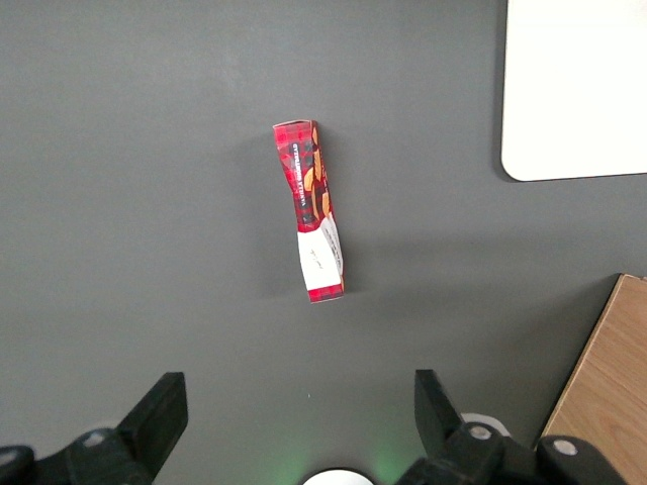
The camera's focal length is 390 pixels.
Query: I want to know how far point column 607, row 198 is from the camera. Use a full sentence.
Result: The distance between the lens and point column 607, row 198 is 542 millimeters.
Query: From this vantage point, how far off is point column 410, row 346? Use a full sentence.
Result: Seen from the camera, point column 410, row 346 lies at a depth of 606 millimeters.
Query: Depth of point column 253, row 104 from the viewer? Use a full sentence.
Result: Point column 253, row 104 is at a depth of 510 millimeters.
